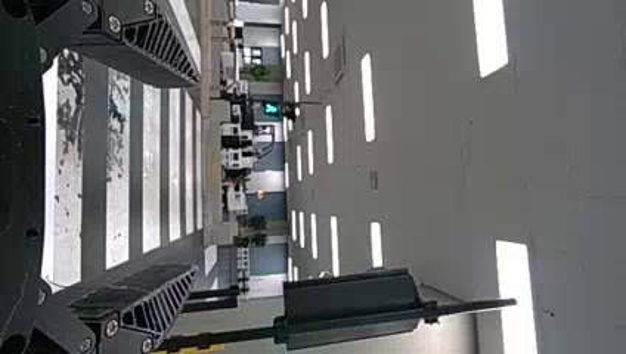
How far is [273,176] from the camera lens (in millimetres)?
10253

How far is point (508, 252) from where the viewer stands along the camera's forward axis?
2104mm

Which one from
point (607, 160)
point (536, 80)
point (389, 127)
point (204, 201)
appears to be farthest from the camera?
point (204, 201)

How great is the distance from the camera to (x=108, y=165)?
2.224m

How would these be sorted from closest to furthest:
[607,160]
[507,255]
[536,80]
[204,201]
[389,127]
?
[607,160] < [536,80] < [507,255] < [389,127] < [204,201]

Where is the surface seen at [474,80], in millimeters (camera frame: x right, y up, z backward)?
(1208, 713, -2385)

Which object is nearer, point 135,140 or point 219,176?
point 135,140

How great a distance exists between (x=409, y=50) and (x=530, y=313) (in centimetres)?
257.3

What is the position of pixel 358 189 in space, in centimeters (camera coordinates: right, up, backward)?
(69.3, -22.6, -500.7)

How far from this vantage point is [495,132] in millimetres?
2195

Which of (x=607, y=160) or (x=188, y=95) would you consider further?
(x=188, y=95)

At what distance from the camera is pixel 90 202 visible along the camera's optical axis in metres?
1.964

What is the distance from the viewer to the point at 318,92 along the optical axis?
7.614 m

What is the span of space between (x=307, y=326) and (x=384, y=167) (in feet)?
9.279

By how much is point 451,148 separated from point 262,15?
934.5cm

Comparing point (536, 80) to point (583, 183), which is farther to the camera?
point (536, 80)

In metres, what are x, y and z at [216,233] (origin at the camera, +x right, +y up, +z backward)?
(-1.992, -1.203, -6.532)

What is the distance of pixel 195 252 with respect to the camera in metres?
5.123

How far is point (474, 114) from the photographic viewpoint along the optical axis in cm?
239.5

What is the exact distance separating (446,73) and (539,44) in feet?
2.953

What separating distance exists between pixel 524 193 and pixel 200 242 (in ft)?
16.322

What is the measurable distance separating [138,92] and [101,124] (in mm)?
854

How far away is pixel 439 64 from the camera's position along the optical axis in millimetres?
2823
